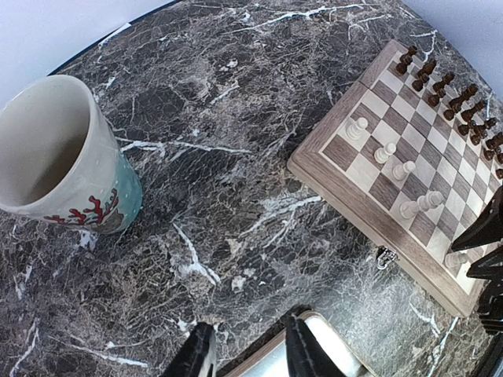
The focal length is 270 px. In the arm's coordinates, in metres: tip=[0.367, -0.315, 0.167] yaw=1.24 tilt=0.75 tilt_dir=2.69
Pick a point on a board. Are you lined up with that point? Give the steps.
Board: pixel (338, 165)
Where the gripper would land if lowered vertically: (233, 300)
Gap right in the picture ≈ 0.103 m
Gap up in the picture ≈ 0.124 m
Picture right, in the arm's axes = (cos(yaw), sin(yaw)) = (cos(1.24), sin(1.24)) = (0.325, 0.946)
Picture up, in the arm's axes = (-sin(yaw), cos(yaw)) = (-0.946, 0.325)
Move = gap right × picture right + gap up × picture up = 0.103 × (0.325, 0.946) + 0.124 × (-0.946, 0.325) = (-0.084, 0.138) m
New position = tip + move = (0.367, -0.315) + (-0.084, 0.138) = (0.283, -0.177) m
Distance to move = √((-0.084)² + 0.138²) = 0.162 m
Lined up (within 0.02 m)? 0.162 ≥ 0.02, so no
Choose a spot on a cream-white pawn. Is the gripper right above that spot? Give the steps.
Cream-white pawn: pixel (381, 155)
Where the gripper would land if lowered vertically: (233, 300)
Gap right in the picture ≈ 0.151 m
Gap up in the picture ≈ 0.133 m
Picture right, in the arm's axes = (cos(yaw), sin(yaw)) = (cos(1.24), sin(1.24)) = (0.325, 0.946)
Picture up, in the arm's axes = (-sin(yaw), cos(yaw)) = (-0.946, 0.325)
Move = gap right × picture right + gap up × picture up = 0.151 × (0.325, 0.946) + 0.133 × (-0.946, 0.325) = (-0.077, 0.186) m
New position = tip + move = (0.367, -0.315) + (-0.077, 0.186) = (0.290, -0.129) m
Distance to move = √((-0.077)² + 0.186²) = 0.201 m
Lined up (within 0.02 m)? 0.201 ≥ 0.02, so no
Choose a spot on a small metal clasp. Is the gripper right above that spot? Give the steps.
Small metal clasp: pixel (387, 255)
Where the gripper would land if lowered vertically: (233, 300)
Gap right in the picture ≈ 0.160 m
Gap up in the picture ≈ 0.034 m
Picture right, in the arm's axes = (cos(yaw), sin(yaw)) = (cos(1.24), sin(1.24)) = (0.325, 0.946)
Picture up, in the arm's axes = (-sin(yaw), cos(yaw)) = (-0.946, 0.325)
Move = gap right × picture right + gap up × picture up = 0.160 × (0.325, 0.946) + 0.034 × (-0.946, 0.325) = (0.020, 0.162) m
New position = tip + move = (0.367, -0.315) + (0.020, 0.162) = (0.387, -0.153) m
Distance to move = √(0.020² + 0.162²) = 0.163 m
Lined up (within 0.02 m)? 0.163 ≥ 0.02, so no
